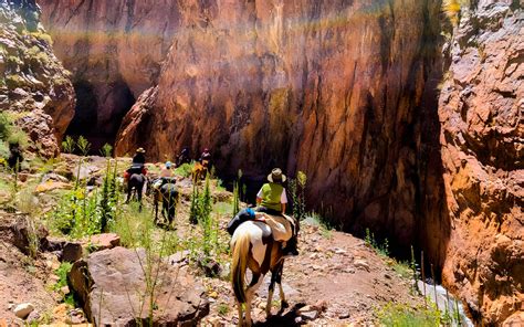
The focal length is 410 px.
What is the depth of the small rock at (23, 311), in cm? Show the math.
Endpoints: (13, 310), (33, 310)
Real size ≈ 18.3 cm
Size in pixels = 33 - 13 = 20 px
Distance from the camera = focal length * real size / size in pixels = 410 * 18.3 / 20 = 375.1 cm
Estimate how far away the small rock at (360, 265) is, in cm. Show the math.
Endpoints: (353, 262), (369, 267)
Real size ≈ 31.1 cm
Size in pixels = sqrt((369 - 353)^2 + (267 - 262)^2) = 17 px
Distance from the camera = focal length * real size / size in pixels = 410 * 31.1 / 17 = 750.1 cm
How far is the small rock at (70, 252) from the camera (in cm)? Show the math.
Endpoints: (61, 252), (83, 252)
Real size ≈ 27.7 cm
Size in pixels = 83 - 61 = 22 px
Distance from the camera = focal length * real size / size in pixels = 410 * 27.7 / 22 = 516.2 cm
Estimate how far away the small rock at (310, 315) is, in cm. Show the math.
Endpoints: (301, 316), (319, 314)
Real size ≈ 24.3 cm
Size in pixels = sqrt((319 - 301)^2 + (316 - 314)^2) = 18 px
Distance from the camera = focal length * real size / size in pixels = 410 * 24.3 / 18 = 553.5 cm
